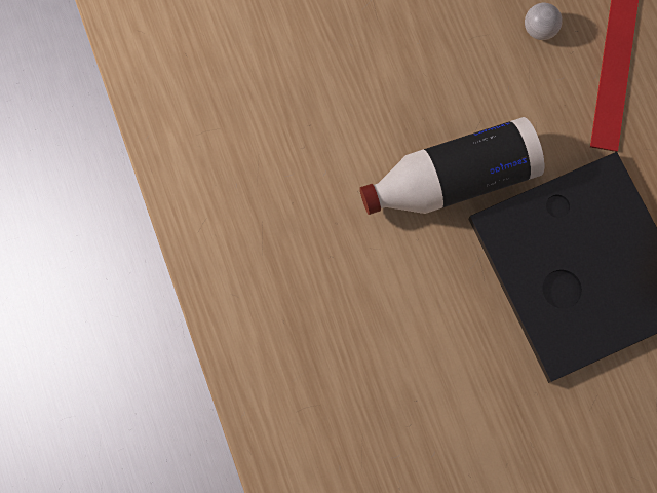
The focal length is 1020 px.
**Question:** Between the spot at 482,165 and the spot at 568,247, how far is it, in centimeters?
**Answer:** 12.8 centimeters

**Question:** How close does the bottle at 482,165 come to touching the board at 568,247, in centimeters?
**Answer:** 1.0 centimeters

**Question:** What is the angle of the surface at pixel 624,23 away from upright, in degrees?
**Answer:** 90 degrees

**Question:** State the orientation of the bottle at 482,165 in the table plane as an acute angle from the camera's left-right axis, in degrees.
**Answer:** 19 degrees

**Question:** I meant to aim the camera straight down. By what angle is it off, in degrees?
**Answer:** 12 degrees

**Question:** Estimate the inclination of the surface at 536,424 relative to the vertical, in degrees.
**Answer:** 90 degrees

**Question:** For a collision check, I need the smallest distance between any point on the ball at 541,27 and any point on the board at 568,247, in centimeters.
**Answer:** 14.2 centimeters

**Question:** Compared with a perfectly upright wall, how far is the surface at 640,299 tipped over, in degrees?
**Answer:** 90 degrees

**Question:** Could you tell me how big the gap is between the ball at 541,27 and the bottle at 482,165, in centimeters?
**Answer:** 10.0 centimeters

